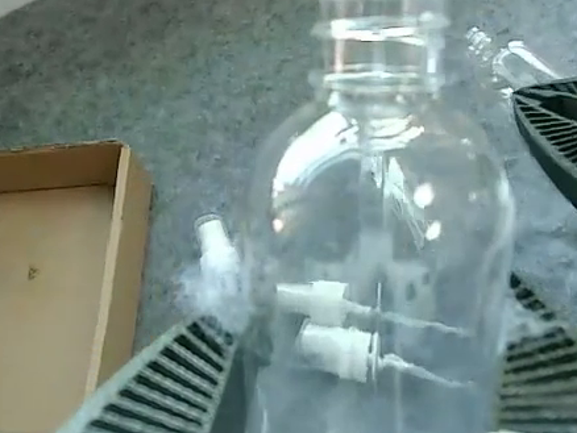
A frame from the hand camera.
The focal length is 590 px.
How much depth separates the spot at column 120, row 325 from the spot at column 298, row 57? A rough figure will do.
By about 0.09 m.
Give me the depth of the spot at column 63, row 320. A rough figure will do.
About 0.34 m from the camera.
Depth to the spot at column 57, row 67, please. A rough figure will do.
Looks like 0.43 m.
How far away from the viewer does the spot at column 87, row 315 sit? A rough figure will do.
0.34 m or so.
